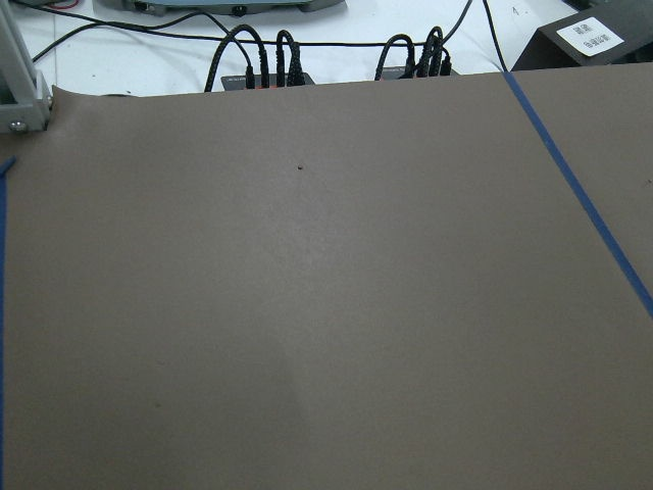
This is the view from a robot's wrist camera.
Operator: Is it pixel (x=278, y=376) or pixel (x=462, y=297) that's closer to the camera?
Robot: Pixel (x=278, y=376) is closer.
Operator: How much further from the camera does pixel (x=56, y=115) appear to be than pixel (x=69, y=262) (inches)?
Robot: 1.6 in more distance.
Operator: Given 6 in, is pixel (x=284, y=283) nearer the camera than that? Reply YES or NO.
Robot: NO
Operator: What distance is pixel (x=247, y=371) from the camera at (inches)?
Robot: It's about 10.1 in away.
